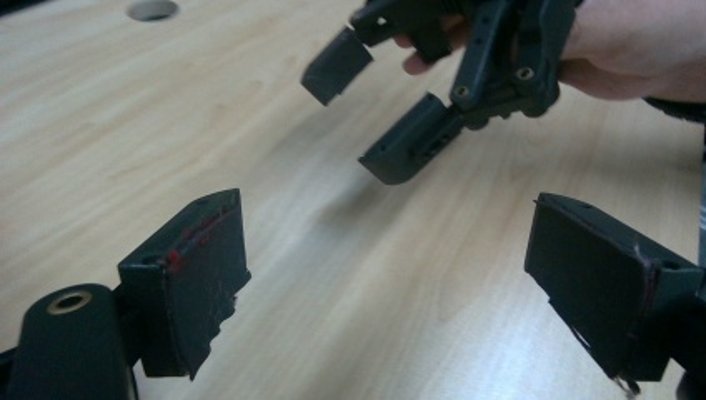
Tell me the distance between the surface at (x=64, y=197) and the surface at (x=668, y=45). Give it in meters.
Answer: around 0.336 m
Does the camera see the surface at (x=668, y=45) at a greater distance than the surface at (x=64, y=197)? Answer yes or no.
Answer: no
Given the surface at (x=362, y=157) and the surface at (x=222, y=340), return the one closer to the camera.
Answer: the surface at (x=362, y=157)
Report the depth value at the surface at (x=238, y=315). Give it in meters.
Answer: around 0.192 m
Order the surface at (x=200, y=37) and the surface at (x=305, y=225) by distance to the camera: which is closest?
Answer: the surface at (x=305, y=225)
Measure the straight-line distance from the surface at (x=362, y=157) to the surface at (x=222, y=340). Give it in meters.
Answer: around 0.119 m
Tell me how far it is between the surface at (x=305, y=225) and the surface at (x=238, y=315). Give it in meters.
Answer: around 0.066 m
